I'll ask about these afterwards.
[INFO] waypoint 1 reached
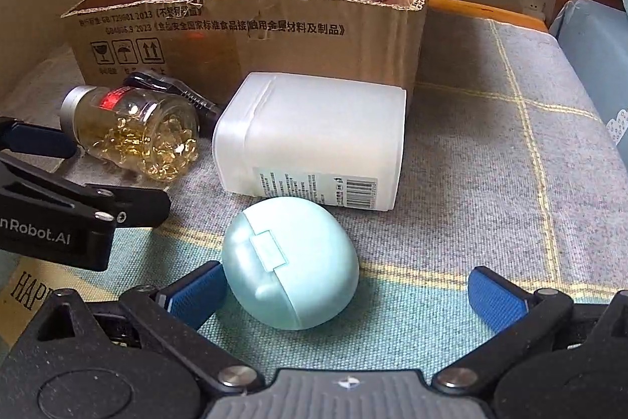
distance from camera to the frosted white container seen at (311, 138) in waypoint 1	15.8 cm
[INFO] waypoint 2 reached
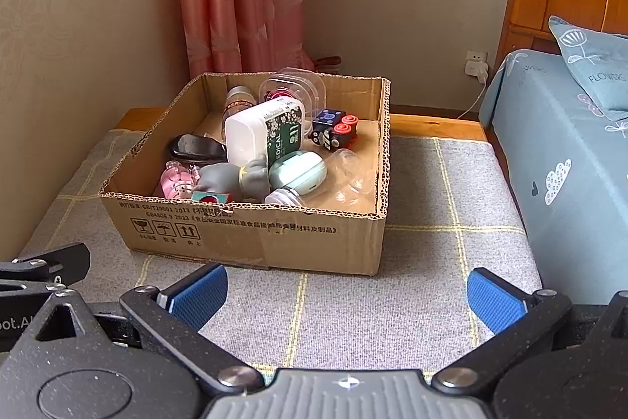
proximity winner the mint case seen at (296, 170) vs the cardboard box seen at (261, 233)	The cardboard box
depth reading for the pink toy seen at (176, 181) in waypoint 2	34.8 cm
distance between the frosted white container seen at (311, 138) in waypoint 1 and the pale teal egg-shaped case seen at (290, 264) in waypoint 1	5.9 cm
